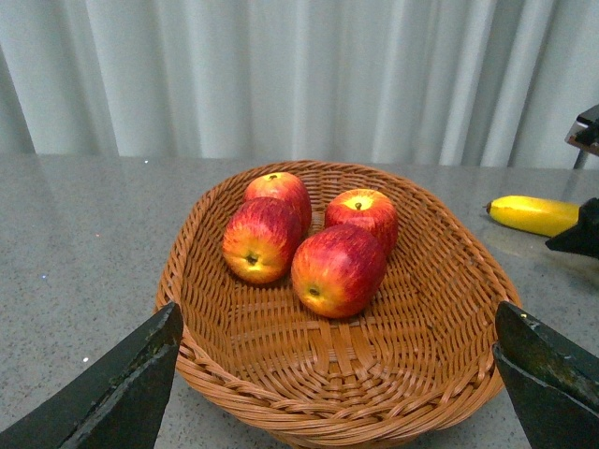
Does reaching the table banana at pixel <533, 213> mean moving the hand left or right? Right.
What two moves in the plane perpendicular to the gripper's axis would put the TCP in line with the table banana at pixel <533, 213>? Right 0.266 m, down 0.132 m.
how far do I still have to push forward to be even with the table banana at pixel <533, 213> 0.309 m.
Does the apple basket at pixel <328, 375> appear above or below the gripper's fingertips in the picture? Below.
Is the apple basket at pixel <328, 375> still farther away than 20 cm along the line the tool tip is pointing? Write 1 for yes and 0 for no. 0
